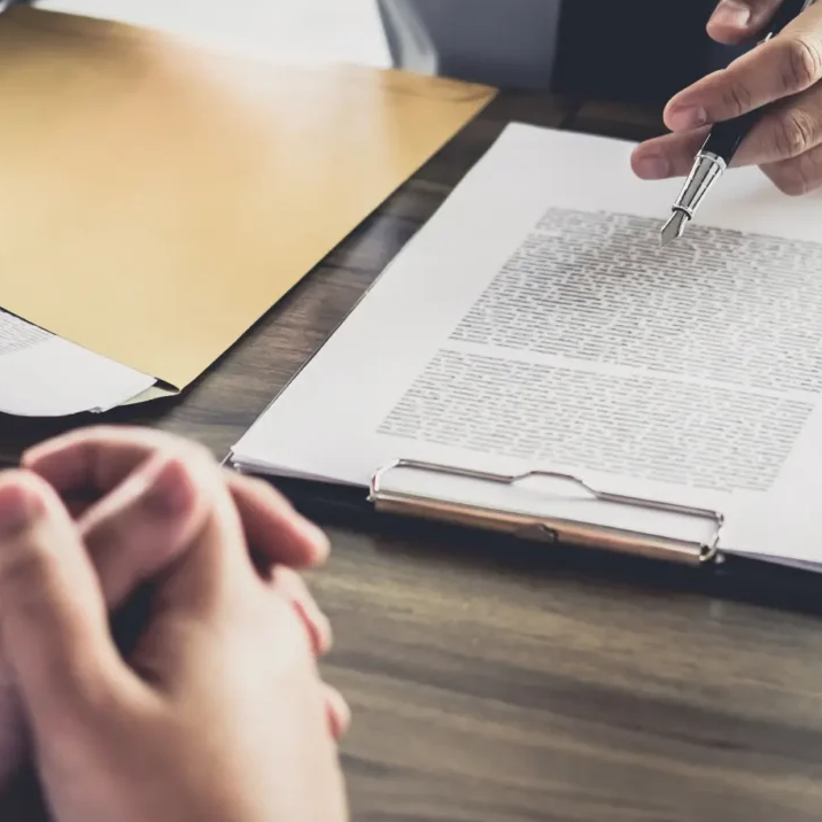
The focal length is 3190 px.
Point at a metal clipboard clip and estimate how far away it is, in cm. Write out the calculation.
Location: (545, 519)
Edges: (369, 483), (718, 541)
Span in pixels = √((718 - 369)² + (541 - 483)²) = 354 px
Actual span ≈ 10.7 cm
Depth = focal length × actual span / span in pixels = 3190 × 10.7 / 354 = 96.4 cm
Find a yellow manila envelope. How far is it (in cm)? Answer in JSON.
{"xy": [114, 173], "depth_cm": 118.3}
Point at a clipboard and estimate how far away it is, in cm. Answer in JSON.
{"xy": [653, 552], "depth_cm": 95.6}
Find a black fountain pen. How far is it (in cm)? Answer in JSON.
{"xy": [742, 124], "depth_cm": 112.3}
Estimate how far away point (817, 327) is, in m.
1.06
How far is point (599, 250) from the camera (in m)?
1.12
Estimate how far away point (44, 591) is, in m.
0.84
